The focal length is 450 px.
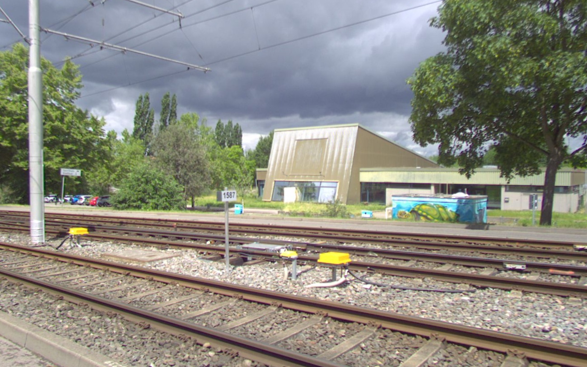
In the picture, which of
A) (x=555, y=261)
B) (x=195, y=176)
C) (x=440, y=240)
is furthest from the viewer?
(x=195, y=176)

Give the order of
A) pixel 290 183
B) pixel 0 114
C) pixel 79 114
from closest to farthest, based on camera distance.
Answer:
pixel 0 114 → pixel 79 114 → pixel 290 183

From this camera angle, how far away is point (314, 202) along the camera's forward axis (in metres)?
57.2

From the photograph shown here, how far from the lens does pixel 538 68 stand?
13.4 metres

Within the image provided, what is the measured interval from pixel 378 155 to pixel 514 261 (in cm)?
5575

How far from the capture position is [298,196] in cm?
6060

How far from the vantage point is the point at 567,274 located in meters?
7.44

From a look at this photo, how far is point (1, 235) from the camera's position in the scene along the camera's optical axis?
1433cm

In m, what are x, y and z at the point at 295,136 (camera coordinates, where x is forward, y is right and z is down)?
(62.55, 0.23, -6.25)

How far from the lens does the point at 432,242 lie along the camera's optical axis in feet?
33.5

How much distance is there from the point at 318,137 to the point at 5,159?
3680cm

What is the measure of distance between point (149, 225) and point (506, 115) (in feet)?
43.2

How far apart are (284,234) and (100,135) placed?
35859 millimetres

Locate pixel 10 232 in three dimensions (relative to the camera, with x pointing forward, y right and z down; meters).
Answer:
(14.61, -9.77, 1.67)

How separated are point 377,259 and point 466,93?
8.46 m

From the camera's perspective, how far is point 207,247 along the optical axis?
976 cm

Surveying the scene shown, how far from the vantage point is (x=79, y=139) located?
40.5 m

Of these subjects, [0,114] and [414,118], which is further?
[0,114]

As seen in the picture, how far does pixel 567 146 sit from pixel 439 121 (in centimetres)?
409

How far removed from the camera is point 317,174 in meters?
59.1

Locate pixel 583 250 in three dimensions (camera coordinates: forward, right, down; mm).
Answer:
(10070, 5984, 1351)

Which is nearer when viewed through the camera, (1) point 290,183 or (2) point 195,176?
(2) point 195,176

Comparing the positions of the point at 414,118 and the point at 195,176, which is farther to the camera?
the point at 195,176
